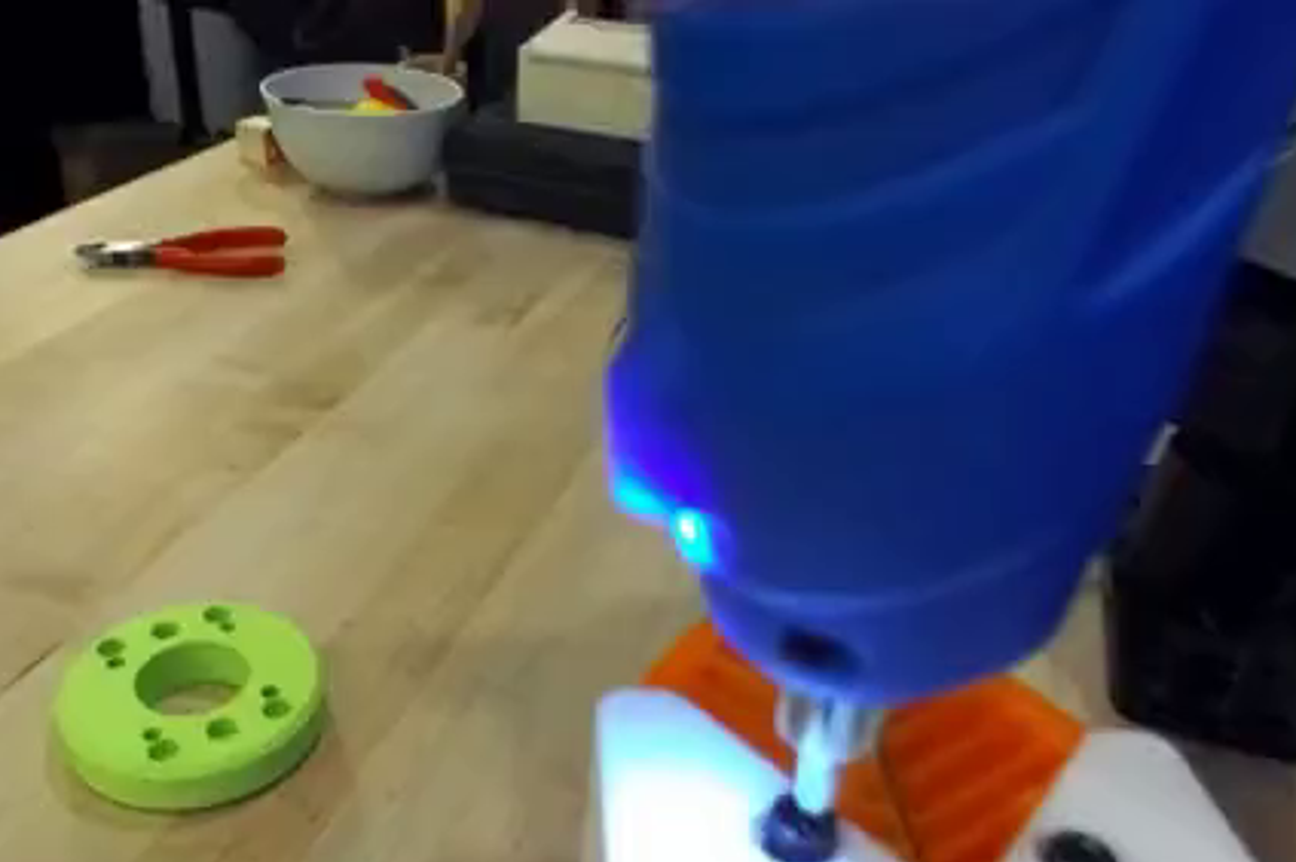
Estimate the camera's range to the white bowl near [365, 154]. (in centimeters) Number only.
81.0
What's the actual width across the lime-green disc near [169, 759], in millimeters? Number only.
86
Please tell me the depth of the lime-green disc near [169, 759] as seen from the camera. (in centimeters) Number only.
35.2
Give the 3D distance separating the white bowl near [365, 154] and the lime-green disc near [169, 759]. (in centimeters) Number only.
58.1
